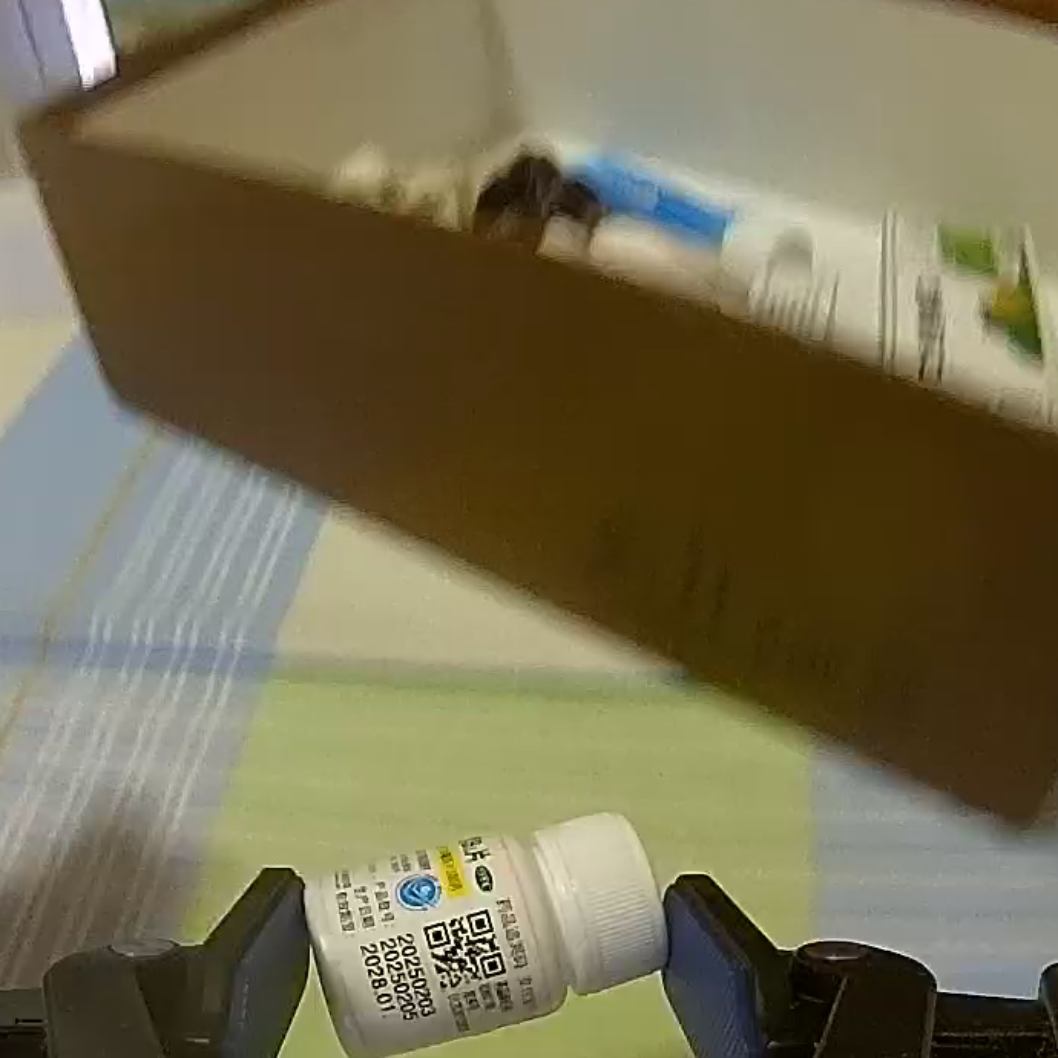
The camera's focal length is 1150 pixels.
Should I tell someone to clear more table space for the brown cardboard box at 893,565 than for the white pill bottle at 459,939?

Yes.

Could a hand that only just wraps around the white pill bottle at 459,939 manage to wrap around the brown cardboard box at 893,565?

No.

